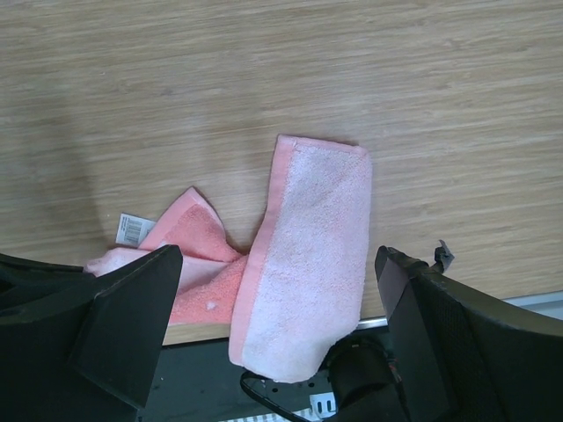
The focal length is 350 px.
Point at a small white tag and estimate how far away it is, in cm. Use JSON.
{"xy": [134, 229], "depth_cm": 31.7}
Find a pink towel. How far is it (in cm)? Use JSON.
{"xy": [288, 298], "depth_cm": 30.0}
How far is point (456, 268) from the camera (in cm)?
35.0
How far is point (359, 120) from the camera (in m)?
0.298
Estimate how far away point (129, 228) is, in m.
0.316
